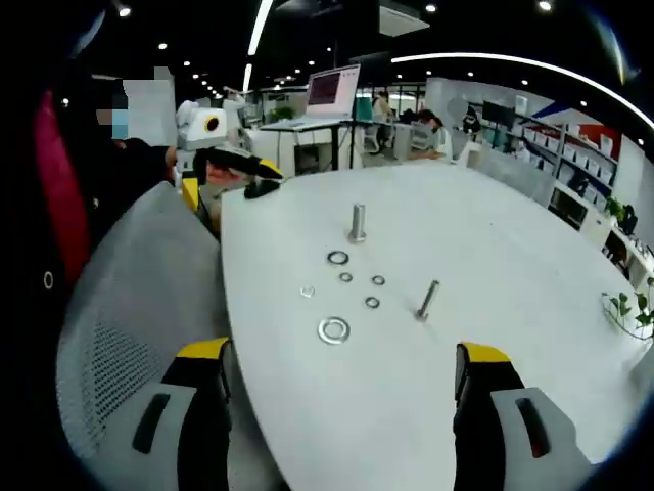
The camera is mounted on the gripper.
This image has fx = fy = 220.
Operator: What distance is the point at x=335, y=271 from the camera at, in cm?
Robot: About 25.5 cm.
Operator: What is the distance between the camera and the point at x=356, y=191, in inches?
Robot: About 14.3 in.
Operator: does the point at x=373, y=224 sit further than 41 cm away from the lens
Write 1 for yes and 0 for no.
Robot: 0
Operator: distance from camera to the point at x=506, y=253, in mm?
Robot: About 286 mm.
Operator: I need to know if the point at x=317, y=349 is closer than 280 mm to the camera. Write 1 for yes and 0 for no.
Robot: 1
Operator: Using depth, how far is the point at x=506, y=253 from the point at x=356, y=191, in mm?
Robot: About 288 mm.
